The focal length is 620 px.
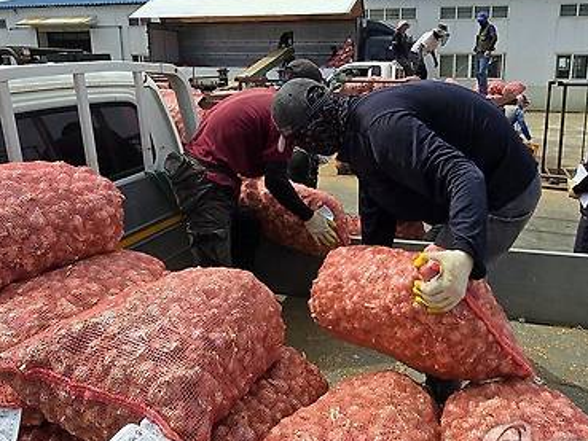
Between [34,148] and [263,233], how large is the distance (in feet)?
5.04

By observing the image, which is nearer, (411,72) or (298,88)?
(298,88)

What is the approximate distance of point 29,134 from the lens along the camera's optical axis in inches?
105

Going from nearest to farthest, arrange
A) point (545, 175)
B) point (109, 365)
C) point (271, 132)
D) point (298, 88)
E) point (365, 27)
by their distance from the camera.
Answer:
point (109, 365), point (298, 88), point (271, 132), point (545, 175), point (365, 27)

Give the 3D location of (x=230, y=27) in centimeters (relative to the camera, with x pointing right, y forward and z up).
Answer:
(-227, 2209, 686)

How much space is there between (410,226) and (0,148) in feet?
8.12

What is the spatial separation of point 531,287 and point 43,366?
264 cm

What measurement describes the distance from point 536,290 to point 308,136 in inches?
66.6

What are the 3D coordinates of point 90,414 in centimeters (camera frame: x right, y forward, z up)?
(-49, 149, -47)

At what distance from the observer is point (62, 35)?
28211mm

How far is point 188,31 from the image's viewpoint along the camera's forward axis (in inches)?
889

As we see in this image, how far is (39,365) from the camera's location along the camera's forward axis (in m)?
1.52

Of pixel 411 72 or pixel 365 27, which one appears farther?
pixel 365 27

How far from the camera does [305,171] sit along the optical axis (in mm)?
4523

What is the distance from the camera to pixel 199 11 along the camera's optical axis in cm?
2116

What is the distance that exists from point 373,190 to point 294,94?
1.82 ft

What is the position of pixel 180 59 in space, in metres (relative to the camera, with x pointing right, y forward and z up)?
(-4.20, 23.00, 5.97)

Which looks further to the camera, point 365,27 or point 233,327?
point 365,27

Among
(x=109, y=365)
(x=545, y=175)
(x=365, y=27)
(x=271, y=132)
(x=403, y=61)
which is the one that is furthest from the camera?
(x=365, y=27)

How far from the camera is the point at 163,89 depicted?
5.96 m

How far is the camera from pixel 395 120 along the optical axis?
2233 millimetres

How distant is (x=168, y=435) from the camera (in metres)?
1.39

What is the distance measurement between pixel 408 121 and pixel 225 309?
0.96m
